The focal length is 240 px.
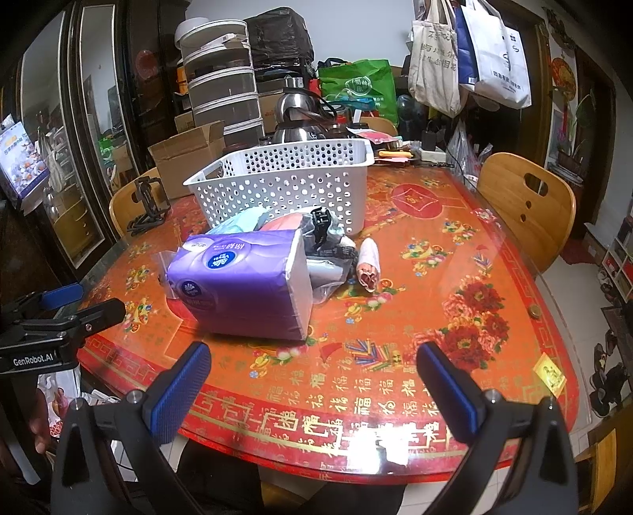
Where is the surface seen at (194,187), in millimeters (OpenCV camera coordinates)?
(-194, -136, 343)

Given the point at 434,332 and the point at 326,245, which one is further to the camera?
the point at 326,245

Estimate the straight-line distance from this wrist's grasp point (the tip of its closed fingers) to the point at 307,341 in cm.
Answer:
12.2

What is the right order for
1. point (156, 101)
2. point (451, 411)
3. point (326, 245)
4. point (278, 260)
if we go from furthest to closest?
point (156, 101) → point (326, 245) → point (278, 260) → point (451, 411)

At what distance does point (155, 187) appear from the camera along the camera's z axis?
0.706 m

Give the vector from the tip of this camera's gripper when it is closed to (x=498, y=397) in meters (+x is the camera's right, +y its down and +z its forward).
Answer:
(0.064, 0.008, -0.071)

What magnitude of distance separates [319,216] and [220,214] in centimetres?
20.6

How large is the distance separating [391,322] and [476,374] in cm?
11.1

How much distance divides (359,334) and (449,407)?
0.176m

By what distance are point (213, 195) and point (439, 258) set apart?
0.357m

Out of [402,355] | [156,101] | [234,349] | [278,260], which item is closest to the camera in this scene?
[278,260]

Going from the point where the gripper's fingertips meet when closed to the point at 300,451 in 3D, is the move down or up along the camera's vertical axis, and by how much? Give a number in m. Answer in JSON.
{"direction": "down", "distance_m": 0.112}

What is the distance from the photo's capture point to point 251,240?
0.208 meters

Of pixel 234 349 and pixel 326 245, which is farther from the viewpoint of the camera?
pixel 326 245

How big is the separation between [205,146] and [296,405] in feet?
2.131

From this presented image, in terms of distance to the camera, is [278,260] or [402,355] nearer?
[278,260]

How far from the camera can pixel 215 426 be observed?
0.178 m

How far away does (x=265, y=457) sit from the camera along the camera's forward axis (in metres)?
0.157

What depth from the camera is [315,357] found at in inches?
9.08

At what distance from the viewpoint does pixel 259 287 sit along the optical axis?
18.0 cm

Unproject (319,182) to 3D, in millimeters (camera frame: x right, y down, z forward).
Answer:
(7, -118, 309)

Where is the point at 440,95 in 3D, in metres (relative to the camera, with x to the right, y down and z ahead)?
(0.460, -0.638, 0.620)

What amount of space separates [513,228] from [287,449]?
0.811 m

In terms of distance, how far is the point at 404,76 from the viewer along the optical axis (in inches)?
36.51

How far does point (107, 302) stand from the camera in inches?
4.82

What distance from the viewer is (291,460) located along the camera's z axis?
154mm

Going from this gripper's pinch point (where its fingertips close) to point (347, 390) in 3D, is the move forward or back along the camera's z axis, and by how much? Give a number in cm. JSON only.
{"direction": "forward", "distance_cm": 7.1}
